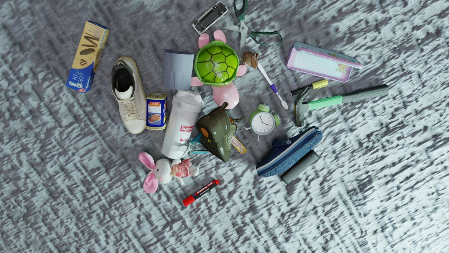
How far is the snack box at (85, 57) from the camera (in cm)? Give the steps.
Opposite edges: (98, 23), (76, 90)
Physical size across the view: about 20.8 cm
Size in pixels = sqrt((98 - 76)^2 + (90 - 23)^2) = 71 px
Focal length: about 320 px
Distance from the camera = focal length * physical size / size in pixels = 320 * 20.8 / 71 = 93.7 cm
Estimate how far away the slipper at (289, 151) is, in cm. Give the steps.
Opposite edges: (258, 175), (315, 126)
Physical size across the view: about 25.0 cm
Size in pixels = sqrt((315 - 258)^2 + (175 - 126)^2) = 75 px
Distance from the camera = focal length * physical size / size in pixels = 320 * 25.0 / 75 = 106.7 cm
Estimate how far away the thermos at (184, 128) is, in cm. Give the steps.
Opposite edges: (190, 90), (175, 159)
Physical size across the view: about 22.3 cm
Size in pixels = sqrt((190 - 175)^2 + (159 - 90)^2) = 71 px
Distance from the camera = focal length * physical size / size in pixels = 320 * 22.3 / 71 = 100.5 cm
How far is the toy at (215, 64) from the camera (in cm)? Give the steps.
Opposite edges: (219, 29), (219, 106)
Physical size across the view: about 23.2 cm
Size in pixels = 106 - 29 = 77 px
Distance from the camera = focal length * physical size / size in pixels = 320 * 23.2 / 77 = 96.4 cm
